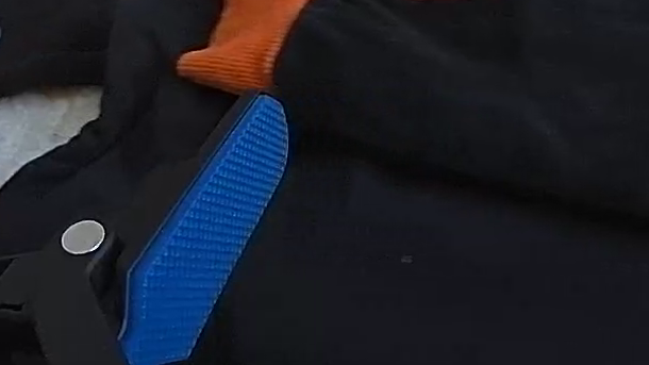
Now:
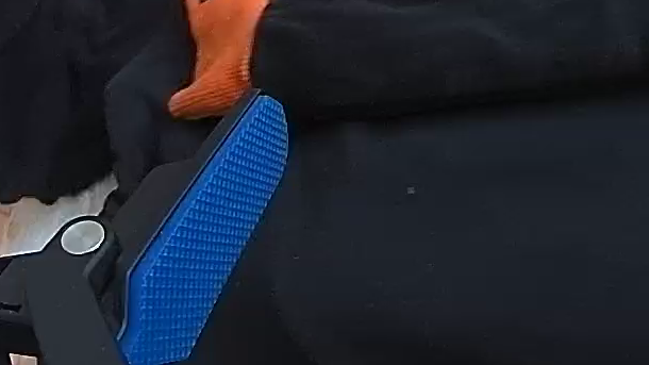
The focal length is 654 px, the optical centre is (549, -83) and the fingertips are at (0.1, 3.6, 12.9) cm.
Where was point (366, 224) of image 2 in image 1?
[347, 277]
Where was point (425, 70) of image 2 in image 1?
[457, 137]
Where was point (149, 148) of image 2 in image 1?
[143, 93]
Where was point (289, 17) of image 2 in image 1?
[331, 21]
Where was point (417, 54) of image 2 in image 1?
[457, 123]
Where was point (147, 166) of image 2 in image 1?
[136, 112]
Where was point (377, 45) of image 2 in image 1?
[415, 90]
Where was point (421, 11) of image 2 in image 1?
[472, 68]
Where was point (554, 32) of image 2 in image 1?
[605, 148]
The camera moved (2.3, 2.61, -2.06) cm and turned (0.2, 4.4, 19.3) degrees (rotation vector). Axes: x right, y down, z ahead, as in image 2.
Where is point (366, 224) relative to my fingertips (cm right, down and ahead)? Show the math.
Match in image 1: (347, 277)
Lens distortion: too large to triangulate
Estimated depth ≈ 17.8 cm
Right of the camera ≈ -5.6 cm
Down from the camera ≈ 9.3 cm
From the fingertips = (right, down, depth) - fingertips = (-5.6, 9.3, 17.8) - (0.1, 3.6, 12.9) = (-5.7, 5.7, 4.9) cm
If I closed now, would that point be between the fingertips? no
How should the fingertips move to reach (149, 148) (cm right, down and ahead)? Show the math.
Match in image 1: (143, 93)
Lens distortion: too large to triangulate
Estimated depth ≈ 22.8 cm
Right of the camera ≈ -17.1 cm
Down from the camera ≈ 9.8 cm
From the fingertips = (right, down, depth) - fingertips = (-17.1, 9.8, 22.8) - (0.1, 3.6, 12.9) = (-17.2, 6.2, 9.9) cm
If I closed now, would that point be between the fingertips? no
